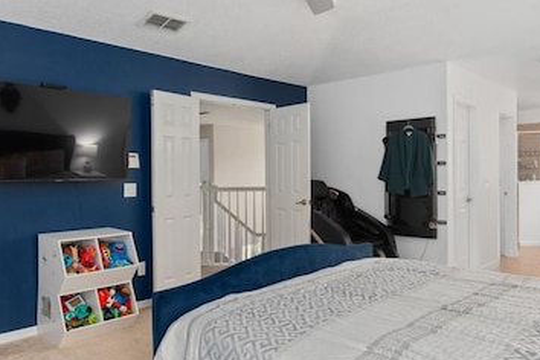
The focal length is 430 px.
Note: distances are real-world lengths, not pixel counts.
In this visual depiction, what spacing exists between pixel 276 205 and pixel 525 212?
5120 mm

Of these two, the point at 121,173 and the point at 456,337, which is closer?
the point at 456,337

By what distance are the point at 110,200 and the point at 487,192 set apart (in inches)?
182

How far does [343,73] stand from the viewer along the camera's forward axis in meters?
5.32

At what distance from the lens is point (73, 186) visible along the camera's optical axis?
3515 millimetres

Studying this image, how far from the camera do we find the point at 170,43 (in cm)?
392

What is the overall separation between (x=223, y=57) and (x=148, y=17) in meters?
1.12

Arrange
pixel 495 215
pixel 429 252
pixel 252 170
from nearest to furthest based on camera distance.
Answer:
pixel 429 252 → pixel 495 215 → pixel 252 170

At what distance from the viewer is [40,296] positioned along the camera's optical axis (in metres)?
3.22

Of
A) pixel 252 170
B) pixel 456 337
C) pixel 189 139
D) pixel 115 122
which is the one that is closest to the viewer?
pixel 456 337

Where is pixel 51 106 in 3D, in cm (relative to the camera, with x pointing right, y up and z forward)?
(-167, 56, 311)

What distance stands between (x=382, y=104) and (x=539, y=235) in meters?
4.58

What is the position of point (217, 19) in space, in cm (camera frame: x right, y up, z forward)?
(-47, 138, 367)

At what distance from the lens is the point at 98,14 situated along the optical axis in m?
3.25

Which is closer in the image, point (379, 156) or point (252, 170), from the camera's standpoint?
point (379, 156)

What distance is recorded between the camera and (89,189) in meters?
3.61

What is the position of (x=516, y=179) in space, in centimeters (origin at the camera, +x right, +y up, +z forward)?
(365, 1, 703)

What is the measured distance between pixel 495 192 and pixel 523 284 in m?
4.02

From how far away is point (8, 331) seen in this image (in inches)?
122

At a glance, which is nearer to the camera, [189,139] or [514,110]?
[189,139]

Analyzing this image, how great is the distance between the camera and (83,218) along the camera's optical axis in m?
3.57

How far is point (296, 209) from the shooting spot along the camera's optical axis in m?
4.94

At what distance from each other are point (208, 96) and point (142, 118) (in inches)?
33.1
